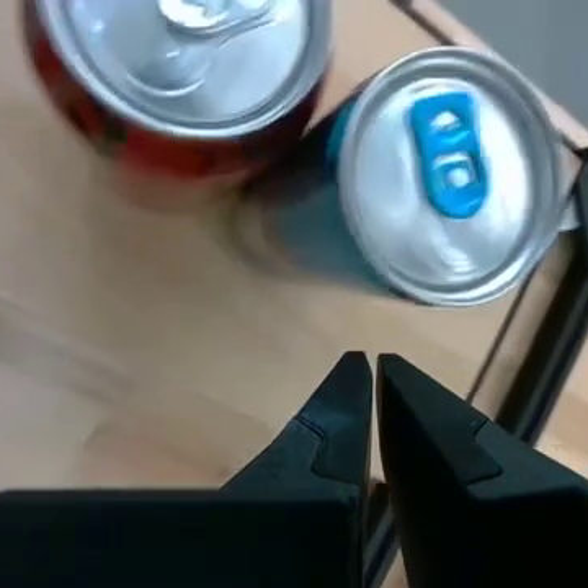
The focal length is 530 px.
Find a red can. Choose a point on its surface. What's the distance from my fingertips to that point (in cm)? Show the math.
Where the fingertips would meet: pixel (384, 380), depth ≈ 10.9 cm
Red can: pixel (182, 79), depth ≈ 10.1 cm
Forward = object depth - fingertip depth = 10.1 - 10.9 = -0.8 cm
Right of the fingertips ≈ -3.9 cm
Down from the fingertips ≈ -5.9 cm
Distance = sqrt(forward^2 + right^2 + down^2) = sqrt((-0.8)^2 + (-3.9)^2 + (-5.9)^2) = 7.1 cm
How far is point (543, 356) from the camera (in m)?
0.320
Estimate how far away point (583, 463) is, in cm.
35.3
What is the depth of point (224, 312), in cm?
22.8
